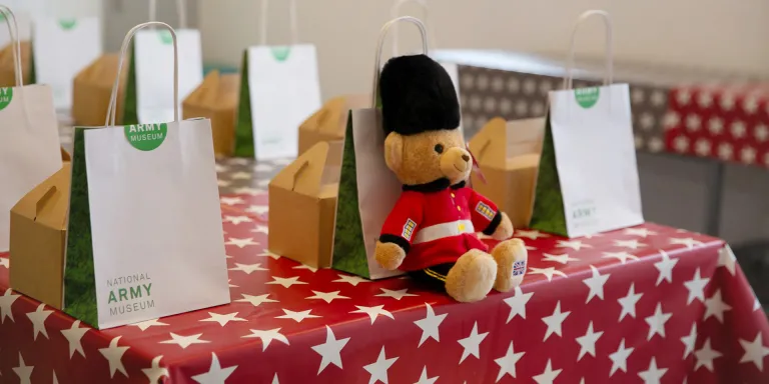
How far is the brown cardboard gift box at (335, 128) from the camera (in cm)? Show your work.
Edge pixels: (298, 155), (368, 94)
True size: about 18.9 cm
Apparent size = sqrt((368 - 298)^2 + (155 - 94)^2) = 93 px
Focal length: about 960 px
Distance = focal length * true size / apparent size = 960 * 18.9 / 93 = 195.1 cm
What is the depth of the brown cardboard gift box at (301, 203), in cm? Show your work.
Edge pixels: (320, 141), (307, 265)
True size: about 18.4 cm
Apparent size = sqrt((320 - 307)^2 + (265 - 141)^2) = 125 px
Distance = focal length * true size / apparent size = 960 * 18.4 / 125 = 141.3 cm
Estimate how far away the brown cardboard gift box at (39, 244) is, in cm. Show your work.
Edge pixels: (64, 162), (56, 308)
True size: about 18.4 cm
Apparent size = sqrt((64 - 56)^2 + (308 - 162)^2) = 146 px
Distance = focal length * true size / apparent size = 960 * 18.4 / 146 = 121.0 cm
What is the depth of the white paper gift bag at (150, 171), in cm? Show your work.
Edge pixels: (137, 24), (168, 315)
True size: about 34.2 cm
Apparent size = sqrt((168 - 137)^2 + (315 - 24)^2) = 293 px
Distance = focal length * true size / apparent size = 960 * 34.2 / 293 = 112.1 cm
